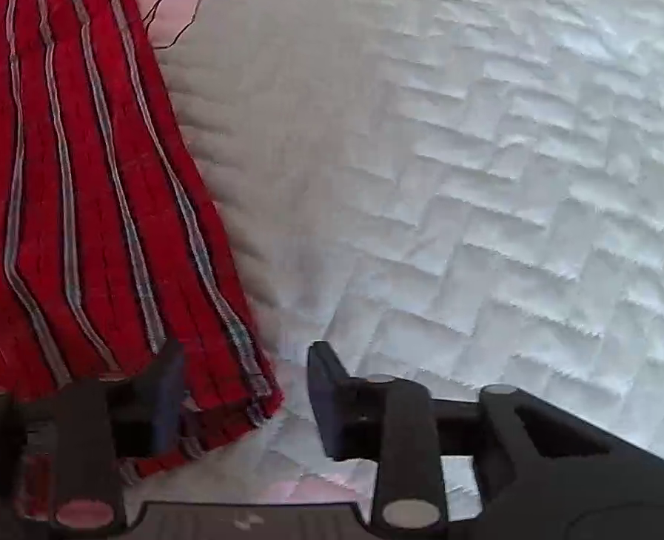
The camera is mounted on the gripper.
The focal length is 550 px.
i need the depth for the spot at pixel (197, 161)
Give it in centimetres. 22.8 centimeters
From where this photo was taken, how far away is the spot at pixel (172, 172)? Give it in centimetres. 22.3 centimeters
hey which is further back, the spot at pixel (146, 6) or the spot at pixel (272, 356) The spot at pixel (146, 6)
